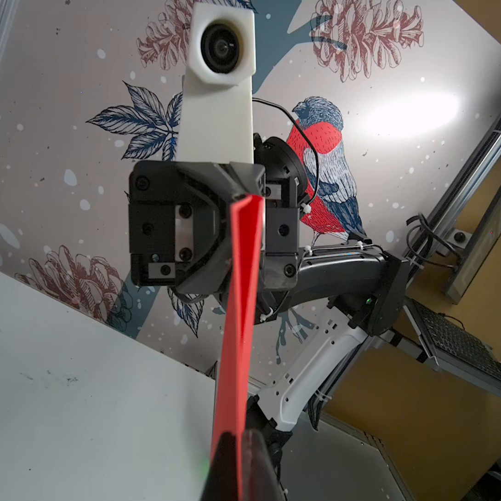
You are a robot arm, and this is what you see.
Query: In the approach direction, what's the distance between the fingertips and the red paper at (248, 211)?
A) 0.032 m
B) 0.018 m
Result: B
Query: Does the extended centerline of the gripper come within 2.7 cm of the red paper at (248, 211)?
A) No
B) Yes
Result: A
